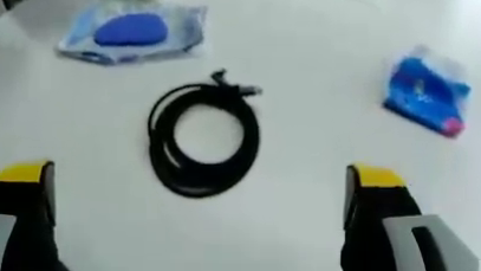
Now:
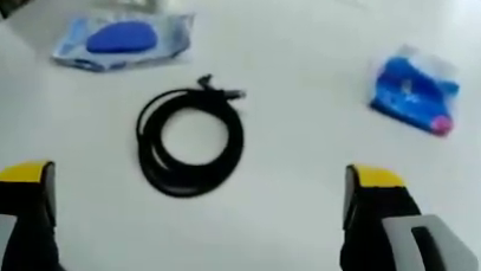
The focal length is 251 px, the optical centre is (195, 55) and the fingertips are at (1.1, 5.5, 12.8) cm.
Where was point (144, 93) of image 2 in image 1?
[156, 88]
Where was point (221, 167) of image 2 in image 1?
[236, 166]
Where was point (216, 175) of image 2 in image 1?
[231, 175]
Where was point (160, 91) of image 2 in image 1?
[172, 86]
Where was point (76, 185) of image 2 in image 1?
[81, 182]
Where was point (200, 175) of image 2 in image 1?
[214, 174]
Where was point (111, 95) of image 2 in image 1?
[120, 89]
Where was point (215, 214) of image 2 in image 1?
[224, 215]
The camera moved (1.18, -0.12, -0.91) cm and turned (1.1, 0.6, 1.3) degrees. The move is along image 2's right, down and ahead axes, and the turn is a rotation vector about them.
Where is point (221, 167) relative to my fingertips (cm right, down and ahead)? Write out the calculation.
Match in image 1: (236, 166)
Lens distortion: too large to triangulate
Estimated depth ≈ 20.2 cm
Right of the camera ≈ 2.2 cm
Down from the camera ≈ 9.7 cm
From the fingertips = (right, down, depth) - fingertips = (2.2, 9.7, 20.2) - (1.1, 5.5, 12.8) = (1.1, 4.2, 7.4) cm
If I closed now, would that point be between the fingertips? no
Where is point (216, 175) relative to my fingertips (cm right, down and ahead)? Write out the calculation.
Match in image 1: (231, 175)
Lens distortion: too large to triangulate
Estimated depth ≈ 19.6 cm
Right of the camera ≈ 1.8 cm
Down from the camera ≈ 10.2 cm
From the fingertips = (right, down, depth) - fingertips = (1.8, 10.2, 19.6) - (1.1, 5.5, 12.8) = (0.7, 4.7, 6.8) cm
If I closed now, would that point be between the fingertips? no
